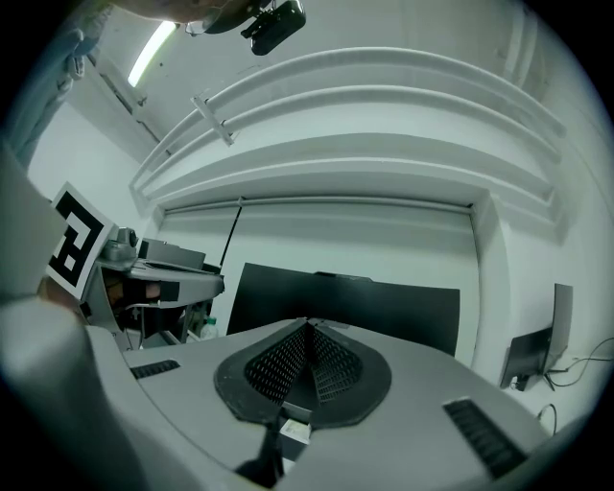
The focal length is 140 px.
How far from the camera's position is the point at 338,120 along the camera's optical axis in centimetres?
78.5

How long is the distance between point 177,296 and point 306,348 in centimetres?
12.3

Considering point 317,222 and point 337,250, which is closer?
point 337,250

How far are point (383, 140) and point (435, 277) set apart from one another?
0.827 metres

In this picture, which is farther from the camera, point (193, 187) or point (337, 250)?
point (193, 187)

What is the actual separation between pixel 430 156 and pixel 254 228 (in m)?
1.289

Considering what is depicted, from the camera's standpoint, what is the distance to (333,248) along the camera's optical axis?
0.834 meters

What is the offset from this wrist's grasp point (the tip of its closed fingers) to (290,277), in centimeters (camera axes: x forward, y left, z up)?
(22.6, 3.4, -2.1)

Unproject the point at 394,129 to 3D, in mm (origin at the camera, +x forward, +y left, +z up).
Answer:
(639, -510, 682)

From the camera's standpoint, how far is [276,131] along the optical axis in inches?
36.18

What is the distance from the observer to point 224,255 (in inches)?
40.95

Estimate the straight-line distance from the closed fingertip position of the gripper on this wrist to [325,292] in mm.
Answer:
202

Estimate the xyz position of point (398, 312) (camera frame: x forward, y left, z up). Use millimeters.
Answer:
(242, -177, -129)

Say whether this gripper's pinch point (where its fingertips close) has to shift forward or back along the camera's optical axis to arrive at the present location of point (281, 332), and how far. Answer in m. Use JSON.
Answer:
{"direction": "back", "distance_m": 0.022}

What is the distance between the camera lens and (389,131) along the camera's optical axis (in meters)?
0.641

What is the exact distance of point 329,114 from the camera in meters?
0.837

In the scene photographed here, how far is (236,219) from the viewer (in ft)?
3.719

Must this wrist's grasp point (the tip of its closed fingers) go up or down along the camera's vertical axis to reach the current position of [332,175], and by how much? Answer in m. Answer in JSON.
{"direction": "up", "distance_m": 0.464}

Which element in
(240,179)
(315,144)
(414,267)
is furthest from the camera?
(240,179)

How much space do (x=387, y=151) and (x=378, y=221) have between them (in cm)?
43.8

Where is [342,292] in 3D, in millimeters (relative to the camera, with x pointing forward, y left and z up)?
(288, -73, -97)

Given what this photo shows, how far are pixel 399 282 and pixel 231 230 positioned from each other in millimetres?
1228

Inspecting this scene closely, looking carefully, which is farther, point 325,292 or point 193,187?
point 193,187

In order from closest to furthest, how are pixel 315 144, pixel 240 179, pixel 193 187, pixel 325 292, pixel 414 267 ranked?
1. pixel 325 292
2. pixel 414 267
3. pixel 315 144
4. pixel 240 179
5. pixel 193 187

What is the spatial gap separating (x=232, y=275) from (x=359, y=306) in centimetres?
93.9

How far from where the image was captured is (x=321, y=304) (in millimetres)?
290

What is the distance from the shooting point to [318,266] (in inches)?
32.37
